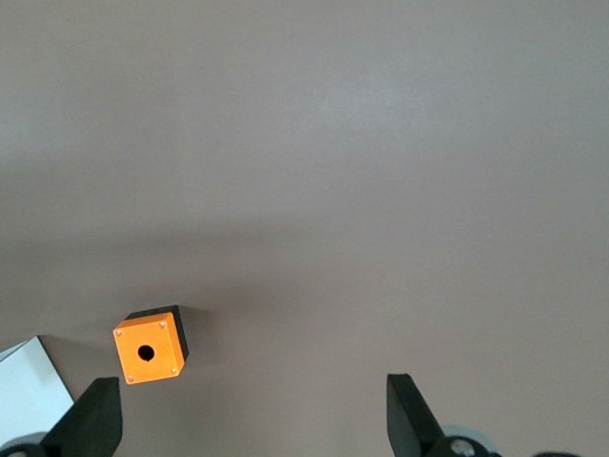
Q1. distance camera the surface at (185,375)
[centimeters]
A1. Depth: 65.4 cm.

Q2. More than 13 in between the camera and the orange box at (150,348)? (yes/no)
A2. yes

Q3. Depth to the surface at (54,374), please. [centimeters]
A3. About 63.5 cm from the camera.

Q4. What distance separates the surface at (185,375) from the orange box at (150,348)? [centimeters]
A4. approx 8.8 cm

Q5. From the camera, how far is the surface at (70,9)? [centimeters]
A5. Looks like 56.8 cm.

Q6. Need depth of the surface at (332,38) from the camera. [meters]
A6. Somewhere near 0.583 m.

